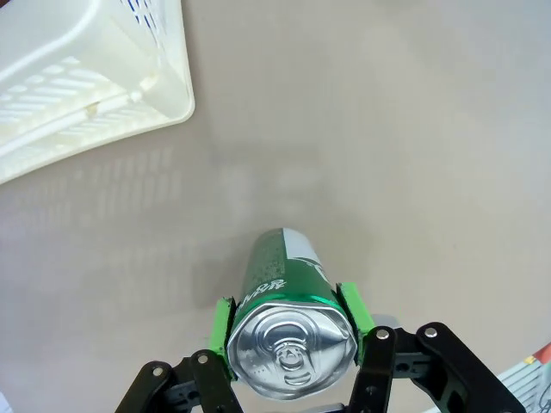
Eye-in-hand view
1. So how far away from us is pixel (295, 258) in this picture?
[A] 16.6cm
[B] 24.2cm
A
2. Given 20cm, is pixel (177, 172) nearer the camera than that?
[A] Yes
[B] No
B
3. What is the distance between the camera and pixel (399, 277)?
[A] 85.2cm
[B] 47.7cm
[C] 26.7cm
C
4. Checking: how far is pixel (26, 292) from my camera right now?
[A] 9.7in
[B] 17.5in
A
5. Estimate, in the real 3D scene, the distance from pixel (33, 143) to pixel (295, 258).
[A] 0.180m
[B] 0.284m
A
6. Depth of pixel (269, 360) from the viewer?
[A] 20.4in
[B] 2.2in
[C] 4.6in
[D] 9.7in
C
